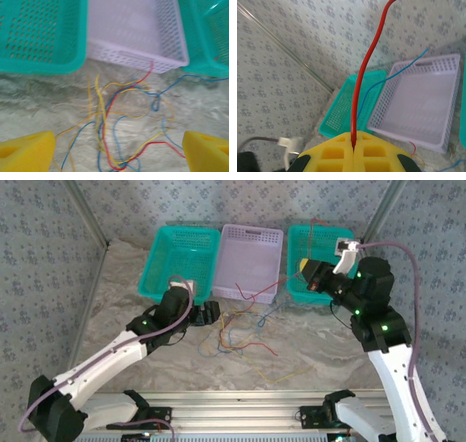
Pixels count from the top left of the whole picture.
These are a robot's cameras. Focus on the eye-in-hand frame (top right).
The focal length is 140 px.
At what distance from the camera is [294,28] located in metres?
0.723

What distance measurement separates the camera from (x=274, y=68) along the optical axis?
80.6cm

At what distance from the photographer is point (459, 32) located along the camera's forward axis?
18.56 inches

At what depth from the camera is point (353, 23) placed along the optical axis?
22.99 inches

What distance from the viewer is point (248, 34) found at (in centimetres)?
73.3

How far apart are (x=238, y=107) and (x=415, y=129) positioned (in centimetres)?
78.7

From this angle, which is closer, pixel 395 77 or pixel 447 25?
pixel 447 25

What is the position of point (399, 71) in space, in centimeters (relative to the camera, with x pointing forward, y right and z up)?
(65.9, 22.1, 7.1)

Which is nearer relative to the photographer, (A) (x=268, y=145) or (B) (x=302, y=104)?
(A) (x=268, y=145)

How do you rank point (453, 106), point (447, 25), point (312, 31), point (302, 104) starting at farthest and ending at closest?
point (302, 104) > point (312, 31) > point (447, 25) > point (453, 106)

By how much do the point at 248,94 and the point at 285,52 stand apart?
1.045ft

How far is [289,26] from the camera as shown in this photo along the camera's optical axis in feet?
2.375

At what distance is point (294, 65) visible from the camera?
0.895 m

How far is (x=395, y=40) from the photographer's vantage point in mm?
579

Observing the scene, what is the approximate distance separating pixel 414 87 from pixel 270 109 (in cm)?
74.3

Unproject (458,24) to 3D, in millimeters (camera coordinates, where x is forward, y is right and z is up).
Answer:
(453, 350, 203)

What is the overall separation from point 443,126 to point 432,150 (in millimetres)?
84
